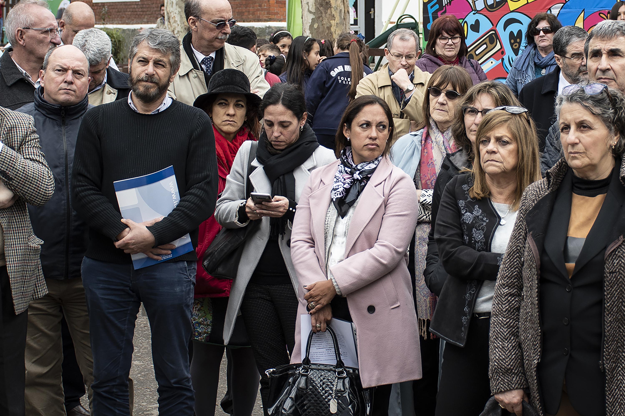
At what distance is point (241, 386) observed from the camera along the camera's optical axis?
5.62m

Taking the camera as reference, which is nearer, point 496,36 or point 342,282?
point 342,282

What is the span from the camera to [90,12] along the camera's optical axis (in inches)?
321

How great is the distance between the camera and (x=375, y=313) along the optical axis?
182 inches

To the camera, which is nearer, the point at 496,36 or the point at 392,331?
the point at 392,331

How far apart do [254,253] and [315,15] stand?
32.8 ft

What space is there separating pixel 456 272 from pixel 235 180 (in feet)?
4.98

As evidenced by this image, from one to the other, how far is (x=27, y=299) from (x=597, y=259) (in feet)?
8.58

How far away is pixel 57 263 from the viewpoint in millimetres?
5246

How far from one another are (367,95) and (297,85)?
1.76 metres

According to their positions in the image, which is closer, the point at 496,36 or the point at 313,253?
the point at 313,253

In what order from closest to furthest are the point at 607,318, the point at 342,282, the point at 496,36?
the point at 607,318
the point at 342,282
the point at 496,36

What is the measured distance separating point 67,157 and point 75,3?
3341 millimetres

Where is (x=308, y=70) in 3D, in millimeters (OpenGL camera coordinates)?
(-38, 1391, -10031)

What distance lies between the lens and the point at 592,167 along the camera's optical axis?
11.8 feet

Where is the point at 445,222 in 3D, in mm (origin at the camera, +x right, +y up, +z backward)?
(577, -63, -4283)

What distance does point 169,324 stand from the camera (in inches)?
192

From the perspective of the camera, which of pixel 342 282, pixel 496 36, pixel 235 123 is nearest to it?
pixel 342 282

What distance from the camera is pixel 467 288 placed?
13.7 feet

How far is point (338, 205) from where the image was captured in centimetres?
479

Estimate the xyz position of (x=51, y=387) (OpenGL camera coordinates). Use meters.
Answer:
(-1.35, -0.93, -5.35)

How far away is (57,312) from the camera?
5.42 m

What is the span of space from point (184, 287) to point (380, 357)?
1.03 m
